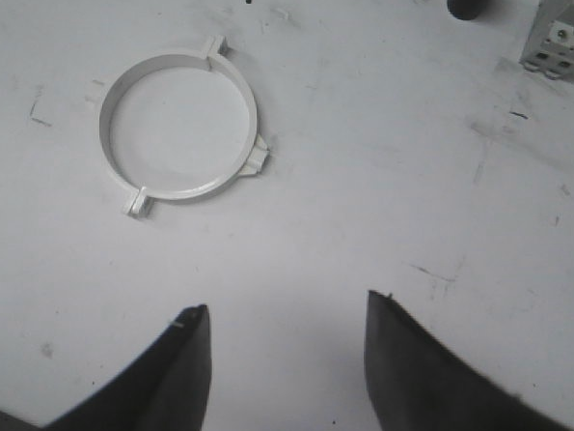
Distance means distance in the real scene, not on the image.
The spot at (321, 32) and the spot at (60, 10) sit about 21.1 centimeters from each other.
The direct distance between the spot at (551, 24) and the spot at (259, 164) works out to 23.3 centimeters.
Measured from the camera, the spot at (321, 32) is 38.6 centimeters away.
